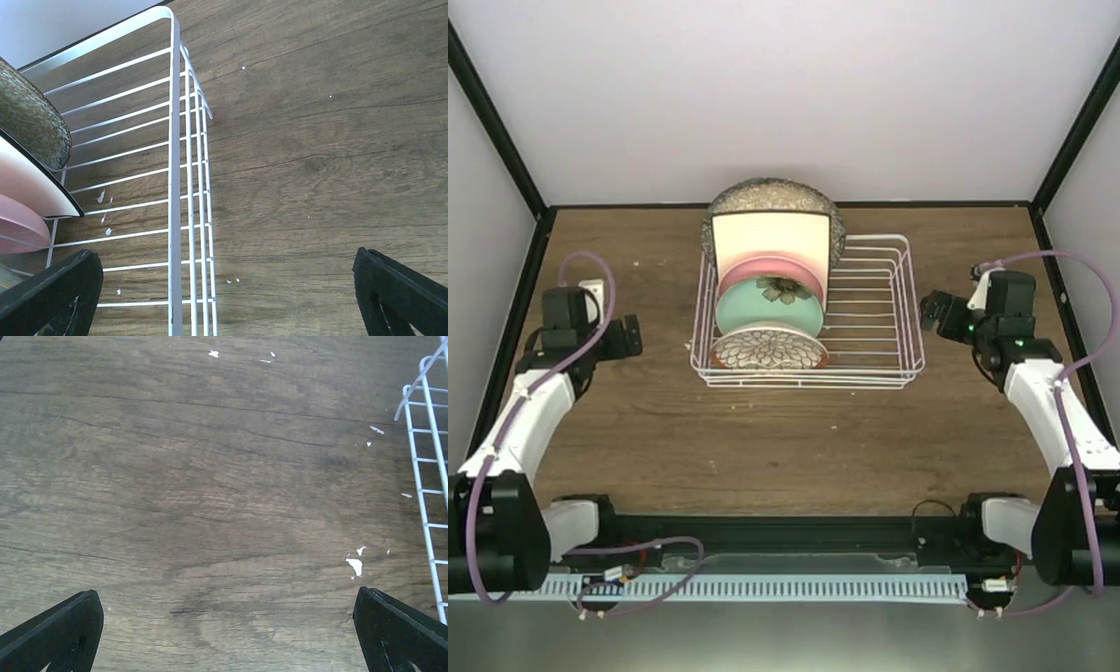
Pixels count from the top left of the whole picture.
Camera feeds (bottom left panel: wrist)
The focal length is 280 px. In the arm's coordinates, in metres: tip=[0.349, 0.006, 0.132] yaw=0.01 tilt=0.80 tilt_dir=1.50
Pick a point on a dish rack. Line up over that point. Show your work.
Dish rack: at (427, 476)
Going straight down, the gripper lands at: (217, 608)
Error right in the image ~ 0.199 m
Error up in the image ~ 0.114 m
Image right, in the arm's axes = (cos(yaw), sin(yaw)) = (cos(0.01), sin(0.01)) = (1.000, 0.010)
Image up, in the arm's axes = (-sin(yaw), cos(yaw)) = (-0.010, 1.000)
Move = error right * image right + error up * image up = 0.199 * (1.000, 0.010) + 0.114 * (-0.010, 1.000) = (0.198, 0.116) m
New position = tip + move = (0.349, 0.006) + (0.198, 0.116) = (0.547, 0.122) m
Length of the move = sqrt(0.198**2 + 0.116**2) = 0.229 m
Lined up before moving (within 0.02 m)? 0.229 >= 0.02, so no
